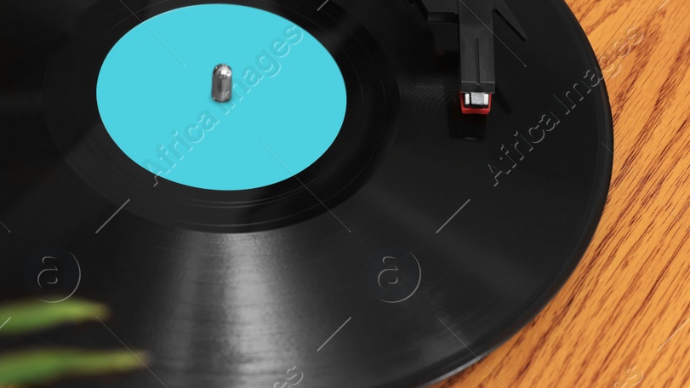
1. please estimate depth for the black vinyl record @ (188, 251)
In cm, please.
I'd estimate 68.2 centimeters.
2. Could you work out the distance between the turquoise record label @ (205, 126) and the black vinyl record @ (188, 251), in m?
Roughly 0.079 meters.
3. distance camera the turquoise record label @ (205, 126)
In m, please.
0.747 meters.
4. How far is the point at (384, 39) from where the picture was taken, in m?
Around 0.755 meters.
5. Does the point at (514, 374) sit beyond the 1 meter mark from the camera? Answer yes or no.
No
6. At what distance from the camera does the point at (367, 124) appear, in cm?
Looks like 73.5 centimeters.
